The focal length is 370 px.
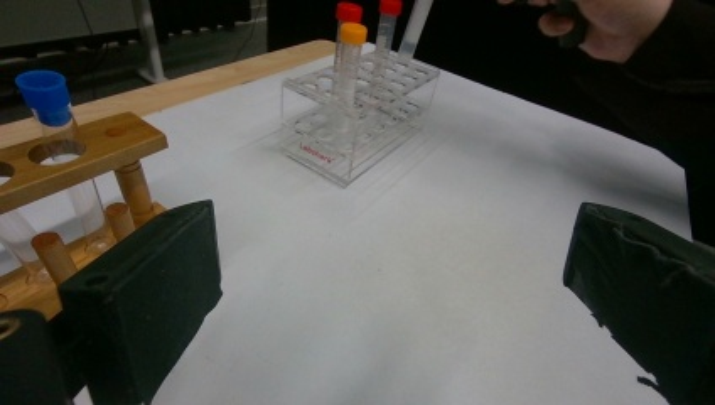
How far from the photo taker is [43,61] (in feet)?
5.56

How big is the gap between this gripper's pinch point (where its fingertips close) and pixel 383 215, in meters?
0.20

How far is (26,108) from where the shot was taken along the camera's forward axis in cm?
140.7

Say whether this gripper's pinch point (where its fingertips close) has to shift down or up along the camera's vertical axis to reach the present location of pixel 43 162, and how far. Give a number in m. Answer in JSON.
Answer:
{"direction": "up", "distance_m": 0.028}

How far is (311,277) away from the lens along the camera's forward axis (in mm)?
249

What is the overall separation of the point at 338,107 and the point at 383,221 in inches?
3.91

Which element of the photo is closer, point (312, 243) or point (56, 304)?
point (56, 304)

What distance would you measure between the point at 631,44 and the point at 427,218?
22.4cm

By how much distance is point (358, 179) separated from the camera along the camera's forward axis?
13.43 inches

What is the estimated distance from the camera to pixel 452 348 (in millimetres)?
223

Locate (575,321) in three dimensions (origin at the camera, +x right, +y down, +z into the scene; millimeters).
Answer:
(151, 82, 253)

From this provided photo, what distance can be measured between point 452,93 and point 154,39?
1.55 meters

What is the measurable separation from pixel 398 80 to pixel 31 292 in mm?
317

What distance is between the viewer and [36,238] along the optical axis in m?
0.15

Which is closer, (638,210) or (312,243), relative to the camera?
(312,243)

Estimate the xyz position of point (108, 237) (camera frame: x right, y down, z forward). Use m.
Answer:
(-0.151, 0.021, 0.221)

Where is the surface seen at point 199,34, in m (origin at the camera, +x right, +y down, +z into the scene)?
(-0.991, -1.059, 2.286)

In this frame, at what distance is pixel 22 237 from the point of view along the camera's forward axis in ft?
0.58

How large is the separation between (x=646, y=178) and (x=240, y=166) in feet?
1.48

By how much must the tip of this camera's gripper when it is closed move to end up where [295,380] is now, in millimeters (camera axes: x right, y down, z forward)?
(-43, 88, 82)

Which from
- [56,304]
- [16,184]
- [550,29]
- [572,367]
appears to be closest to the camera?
[16,184]

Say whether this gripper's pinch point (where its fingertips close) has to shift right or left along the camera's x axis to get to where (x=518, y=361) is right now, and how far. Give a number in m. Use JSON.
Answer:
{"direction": "right", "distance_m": 0.089}

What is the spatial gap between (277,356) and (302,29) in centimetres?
150.2

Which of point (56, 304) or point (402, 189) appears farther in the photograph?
point (402, 189)

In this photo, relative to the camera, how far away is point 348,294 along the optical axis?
0.797ft

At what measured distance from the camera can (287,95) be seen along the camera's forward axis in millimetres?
451

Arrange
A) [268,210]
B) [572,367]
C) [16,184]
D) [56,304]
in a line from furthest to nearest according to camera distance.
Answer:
[268,210] → [572,367] → [56,304] → [16,184]
